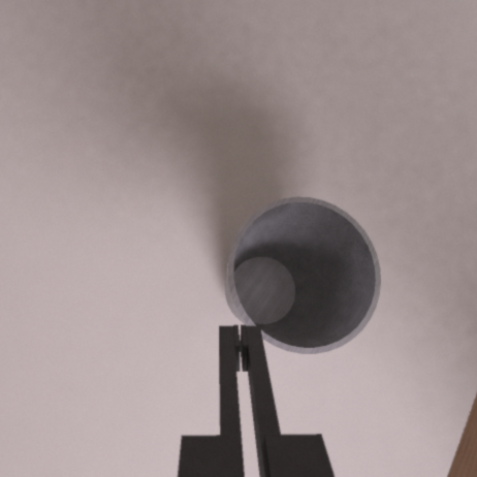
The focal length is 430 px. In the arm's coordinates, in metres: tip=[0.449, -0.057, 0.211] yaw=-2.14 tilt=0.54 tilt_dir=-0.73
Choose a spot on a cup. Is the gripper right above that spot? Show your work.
Cup: pixel (304, 275)
Spot straight below the gripper: (211, 332)
Offset right in the image ~ 0.065 m
Offset up in the image ~ 0.041 m
Image right, in the arm's axes = (cos(yaw), sin(yaw)) = (cos(-2.14), sin(-2.14)) = (-0.539, -0.842)
Image up, in the arm's axes = (-sin(yaw), cos(yaw)) = (0.842, -0.539)
Move = offset right * image right + offset up * image up = 0.065 * (-0.539, -0.842) + 0.041 * (0.842, -0.539) = (-0.001, -0.077) m
New position = tip + move = (0.449, -0.057) + (-0.001, -0.077) = (0.448, -0.134) m
Distance to move = sqrt((-0.001)**2 + (-0.077)**2) = 0.077 m
Lined up (within 0.02 m)? 0.077 >= 0.02, so no
